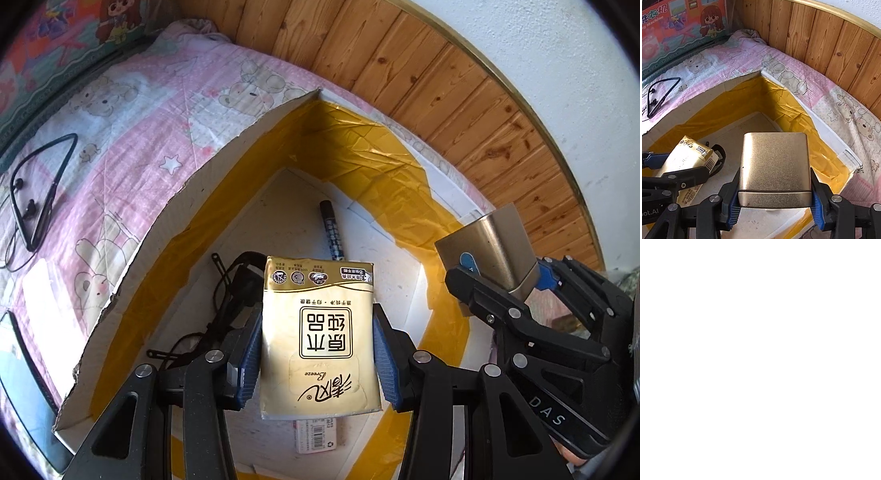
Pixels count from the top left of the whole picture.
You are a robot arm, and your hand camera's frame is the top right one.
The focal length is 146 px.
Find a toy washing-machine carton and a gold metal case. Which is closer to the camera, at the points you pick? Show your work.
Toy washing-machine carton: at (673, 29), depth: about 36.3 cm
Gold metal case: at (774, 168), depth: about 8.9 cm
Compare the depths: 8.9 < 36.3
Answer: gold metal case
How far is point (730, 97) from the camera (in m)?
0.244
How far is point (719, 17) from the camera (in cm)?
46.7
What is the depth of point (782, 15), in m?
0.381
